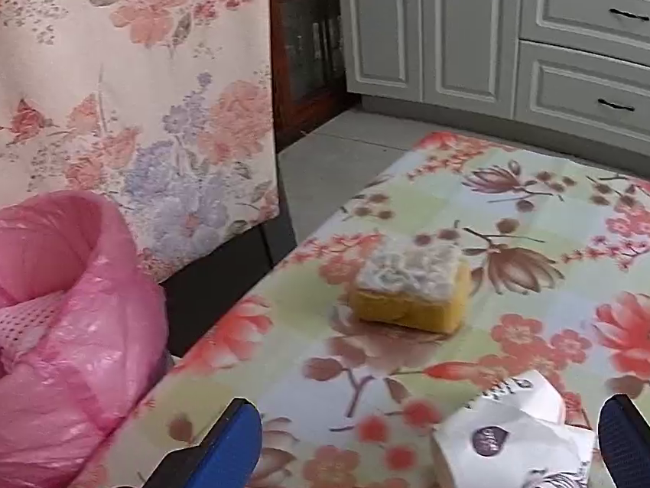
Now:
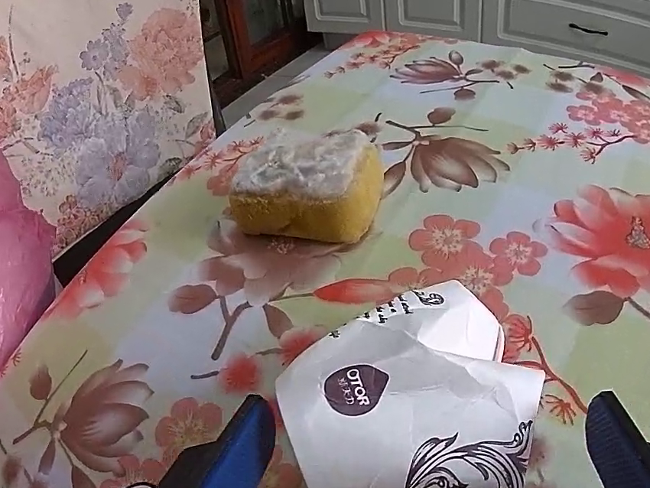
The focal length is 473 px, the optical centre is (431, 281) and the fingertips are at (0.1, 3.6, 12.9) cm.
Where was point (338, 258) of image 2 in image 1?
[439, 345]
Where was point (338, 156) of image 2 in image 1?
[442, 267]
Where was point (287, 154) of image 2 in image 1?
[400, 261]
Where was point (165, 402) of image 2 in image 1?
[309, 448]
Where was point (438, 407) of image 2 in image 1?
[536, 452]
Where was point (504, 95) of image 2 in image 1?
[556, 208]
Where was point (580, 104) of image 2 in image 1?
[616, 217]
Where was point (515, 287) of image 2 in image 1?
[569, 371]
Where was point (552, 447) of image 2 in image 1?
[594, 483]
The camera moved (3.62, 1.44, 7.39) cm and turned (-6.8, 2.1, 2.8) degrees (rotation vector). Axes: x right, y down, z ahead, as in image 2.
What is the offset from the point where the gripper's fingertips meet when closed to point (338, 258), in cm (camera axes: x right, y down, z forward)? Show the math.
Same point in image 1: (439, 345)
Lens distortion: small
With the camera's turn undone = (439, 345) rotated by (6.8, -2.1, -2.8) degrees = (423, 288)
Shift in x = 423 - 338 = 85 px
Pixels from centre = 423 - 431 = -8 px
Depth = (focal length * move right - pixels from centre * move ahead) / shift = (473 * 3.62 - (-8) * 7.39) / 85 = (1712.26 - (-59.12)) / 85 = 1771.38 / 85 = 20.8 cm
Right of the camera = (x - centre x) * depth / focal length = (338 - 431) * 20.8 / 473 = -4.1 cm
Down from the camera = (y - centre y) * depth / focal length = (258 - 281) * 20.8 / 473 = -1.0 cm
Offset = (right, down, depth) - fingertips = (-4.1, -1.0, 20.8) - (0.1, 3.6, 12.9) = (-4.2, -4.6, 7.9) cm
Between the fingers? no
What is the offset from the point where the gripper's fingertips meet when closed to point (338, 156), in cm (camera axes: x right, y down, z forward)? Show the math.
Same point in image 1: (442, 267)
Lens distortion: small
With the camera's turn undone = (442, 267) rotated by (6.8, -2.1, -2.8) degrees = (423, 210)
Shift in x = 423 - 338 = 85 px
Pixels from centre = 423 - 431 = -8 px
Depth = (focal length * move right - pixels from centre * move ahead) / shift = (473 * 3.62 - (-8) * 7.39) / 85 = (1712.26 - (-59.12)) / 85 = 1771.38 / 85 = 20.8 cm
Right of the camera: about -4.2 cm
Down from the camera: about -5.7 cm
Offset = (right, down, depth) - fingertips = (-4.2, -5.7, 20.8) - (0.1, 3.6, 12.9) = (-4.3, -9.3, 7.9) cm
Between the fingers? no
